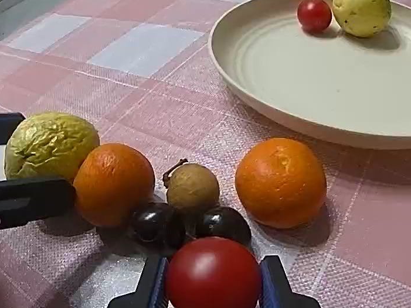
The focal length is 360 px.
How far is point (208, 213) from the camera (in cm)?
14.3
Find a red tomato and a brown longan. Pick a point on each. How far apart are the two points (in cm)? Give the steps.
Red tomato: at (213, 282), depth ≈ 10.1 cm
Brown longan: at (193, 187), depth ≈ 15.0 cm
Difference in the image plane ≈ 2.8 cm
Depth difference = 15.0 − 10.1 = 4.9 cm
Total distance = √(difference in the image plane² + depth difference²) = √(2.8² + 4.9²) = 5.6 cm
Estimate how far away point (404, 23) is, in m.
0.251
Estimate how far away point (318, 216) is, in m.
0.159
